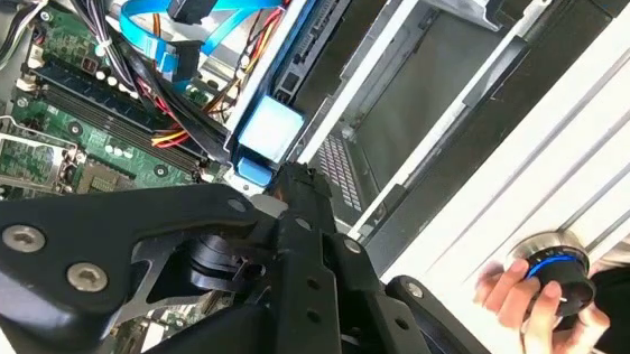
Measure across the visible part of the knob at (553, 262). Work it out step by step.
True size: about 7.7 cm
Endpoints: (537, 233), (580, 309)
Size in the image = sqrt((580 - 537)^2 + (309 - 233)^2) = 87 px
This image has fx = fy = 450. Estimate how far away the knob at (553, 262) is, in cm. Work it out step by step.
Depth = focal length * true size / size in the image = 450 * 7.7 / 87 = 39.8 cm
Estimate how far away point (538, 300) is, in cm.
38.8
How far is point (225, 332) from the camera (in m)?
0.078
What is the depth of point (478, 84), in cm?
18.1
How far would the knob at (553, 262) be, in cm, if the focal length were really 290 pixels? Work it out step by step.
Depth = focal length * true size / size in the image = 290 * 7.7 / 87 = 25.7 cm
